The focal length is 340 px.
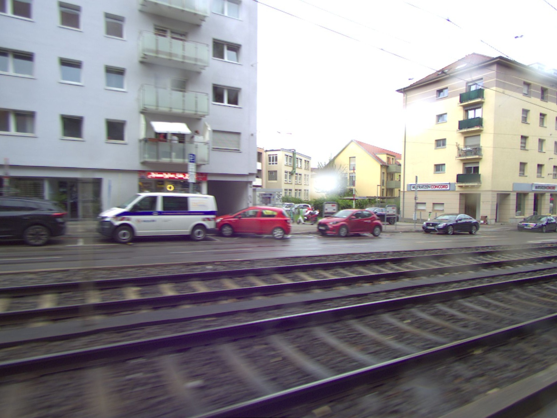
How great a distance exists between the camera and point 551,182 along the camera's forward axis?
43.0 meters

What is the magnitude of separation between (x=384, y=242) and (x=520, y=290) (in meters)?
8.17

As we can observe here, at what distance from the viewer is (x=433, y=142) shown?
4125cm

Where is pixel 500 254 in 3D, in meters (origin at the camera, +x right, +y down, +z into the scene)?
(8.13, 1.63, 13.02)

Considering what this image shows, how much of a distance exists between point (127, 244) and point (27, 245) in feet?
10.5

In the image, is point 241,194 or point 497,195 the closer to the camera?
point 241,194

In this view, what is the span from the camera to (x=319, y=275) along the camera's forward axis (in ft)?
27.5

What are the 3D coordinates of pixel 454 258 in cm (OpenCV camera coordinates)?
(585, 158, 1173)

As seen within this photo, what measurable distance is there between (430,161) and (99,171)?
1426 inches

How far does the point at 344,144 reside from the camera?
62.7 m

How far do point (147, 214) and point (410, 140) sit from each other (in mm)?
38166

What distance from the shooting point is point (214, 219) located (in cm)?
1474

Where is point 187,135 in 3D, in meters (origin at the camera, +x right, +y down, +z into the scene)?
(-5.49, -4.24, 20.38)

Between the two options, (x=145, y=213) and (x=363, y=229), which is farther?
(x=363, y=229)

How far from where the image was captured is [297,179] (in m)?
72.2

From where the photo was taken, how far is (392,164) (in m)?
60.8

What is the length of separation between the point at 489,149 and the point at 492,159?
3.79ft

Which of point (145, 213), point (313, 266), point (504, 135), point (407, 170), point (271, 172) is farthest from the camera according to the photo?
point (271, 172)

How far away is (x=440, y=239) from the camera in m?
18.3

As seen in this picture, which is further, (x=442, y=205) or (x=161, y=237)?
(x=442, y=205)

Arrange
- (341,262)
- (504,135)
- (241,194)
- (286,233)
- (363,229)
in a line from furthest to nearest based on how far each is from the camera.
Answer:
1. (504,135)
2. (241,194)
3. (363,229)
4. (286,233)
5. (341,262)

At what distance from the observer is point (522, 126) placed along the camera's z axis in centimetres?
3885

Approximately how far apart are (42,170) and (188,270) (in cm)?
1380
